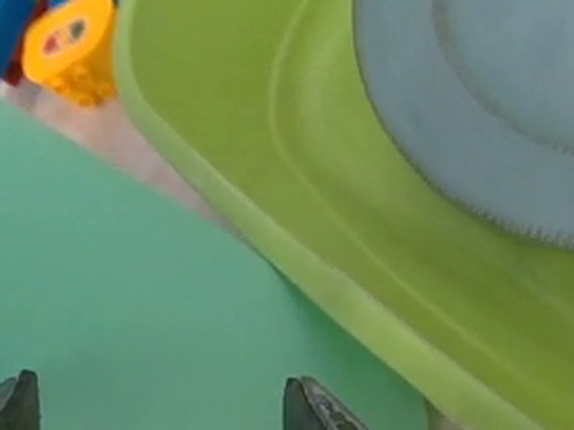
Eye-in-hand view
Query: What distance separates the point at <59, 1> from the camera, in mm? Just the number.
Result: 442
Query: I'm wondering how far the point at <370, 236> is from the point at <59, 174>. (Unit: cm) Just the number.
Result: 13.1
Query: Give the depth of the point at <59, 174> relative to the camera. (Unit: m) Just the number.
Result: 0.181
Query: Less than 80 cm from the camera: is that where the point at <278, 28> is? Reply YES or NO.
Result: YES.
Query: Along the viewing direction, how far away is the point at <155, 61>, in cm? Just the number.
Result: 30.9
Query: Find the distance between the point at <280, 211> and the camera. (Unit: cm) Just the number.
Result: 25.0
